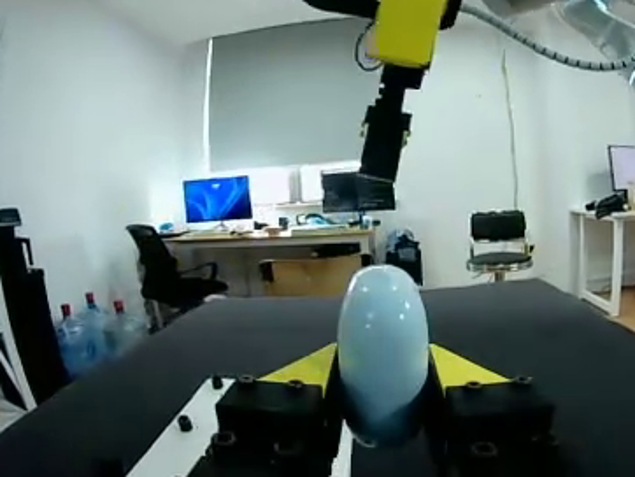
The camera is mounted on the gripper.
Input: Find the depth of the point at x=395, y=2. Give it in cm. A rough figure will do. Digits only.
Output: 10
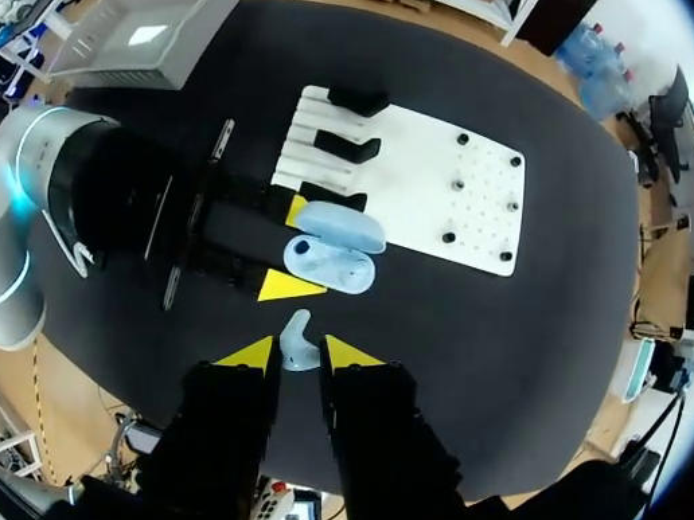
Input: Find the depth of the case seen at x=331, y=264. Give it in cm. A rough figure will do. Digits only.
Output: 15
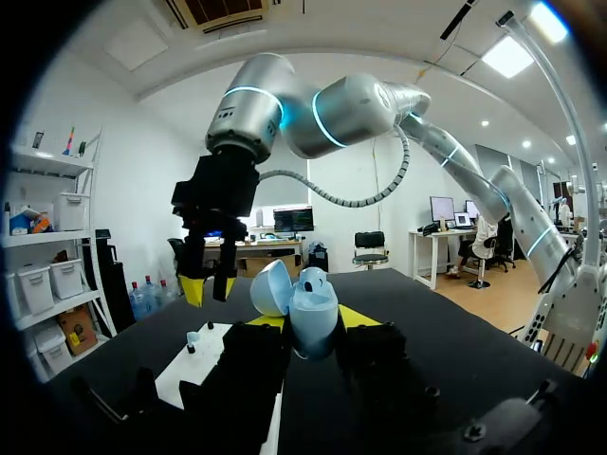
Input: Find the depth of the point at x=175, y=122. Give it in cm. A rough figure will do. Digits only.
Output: 202
